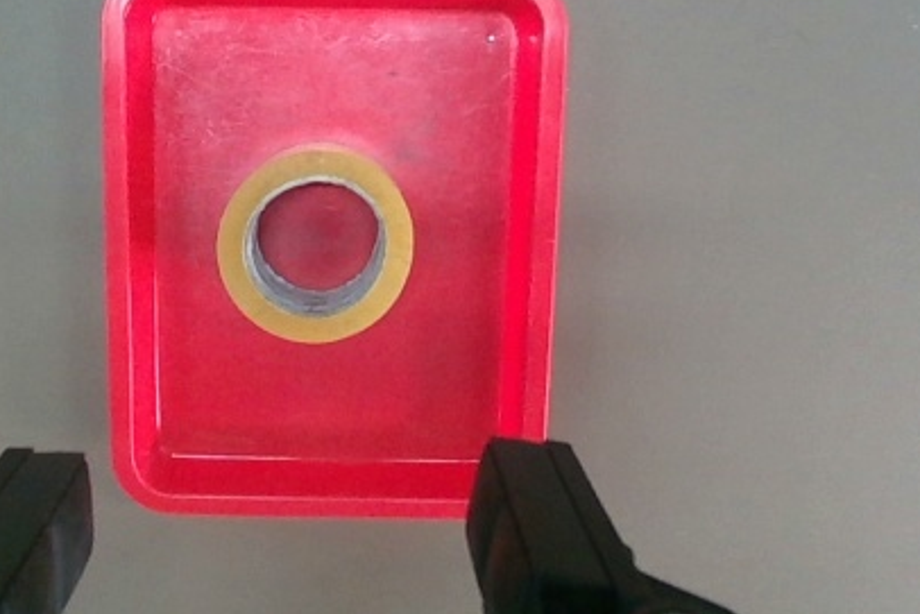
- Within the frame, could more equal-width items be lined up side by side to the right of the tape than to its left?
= yes
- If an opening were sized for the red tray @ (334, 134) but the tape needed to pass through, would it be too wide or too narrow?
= too wide
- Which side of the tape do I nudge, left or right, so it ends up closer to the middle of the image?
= left
